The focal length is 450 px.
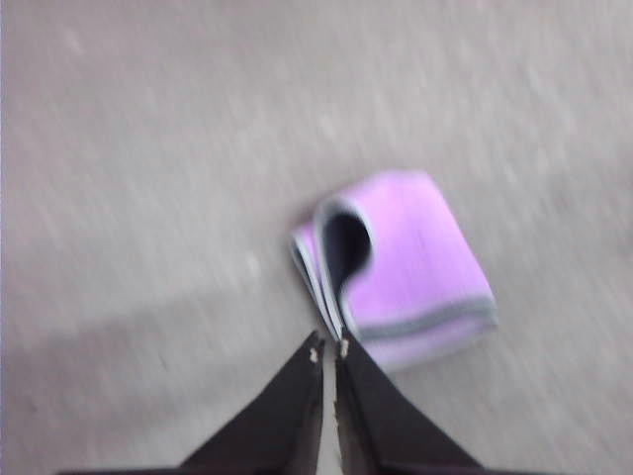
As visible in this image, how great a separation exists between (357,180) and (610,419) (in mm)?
265

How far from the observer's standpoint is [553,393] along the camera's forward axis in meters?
0.336

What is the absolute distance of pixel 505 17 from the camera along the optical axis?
52.9 cm

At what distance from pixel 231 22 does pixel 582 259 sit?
38.6cm

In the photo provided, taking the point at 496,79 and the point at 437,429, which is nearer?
the point at 437,429

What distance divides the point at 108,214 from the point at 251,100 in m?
0.154

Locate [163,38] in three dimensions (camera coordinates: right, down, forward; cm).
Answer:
(-14.6, -17.5, 39.8)

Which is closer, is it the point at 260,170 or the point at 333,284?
the point at 333,284

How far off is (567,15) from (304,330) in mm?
526

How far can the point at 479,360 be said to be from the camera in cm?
33.4

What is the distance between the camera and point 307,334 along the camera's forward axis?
312 mm

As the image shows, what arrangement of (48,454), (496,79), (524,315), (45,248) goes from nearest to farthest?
1. (48,454)
2. (45,248)
3. (524,315)
4. (496,79)

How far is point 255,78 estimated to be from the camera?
0.403 m

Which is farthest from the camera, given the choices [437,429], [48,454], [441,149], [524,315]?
[441,149]

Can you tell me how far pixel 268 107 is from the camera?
15.45 inches

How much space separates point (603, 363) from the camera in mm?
357

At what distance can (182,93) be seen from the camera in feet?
1.239

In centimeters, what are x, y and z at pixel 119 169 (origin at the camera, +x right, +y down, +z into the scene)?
(-15.6, -5.0, 33.4)

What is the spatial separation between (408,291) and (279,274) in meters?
0.094

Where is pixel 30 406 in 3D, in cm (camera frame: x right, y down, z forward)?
(-17.1, 9.7, 25.7)

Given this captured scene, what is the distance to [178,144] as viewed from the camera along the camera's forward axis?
1.166 feet

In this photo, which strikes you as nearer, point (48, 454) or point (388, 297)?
point (48, 454)

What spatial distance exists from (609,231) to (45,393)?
1.523 feet
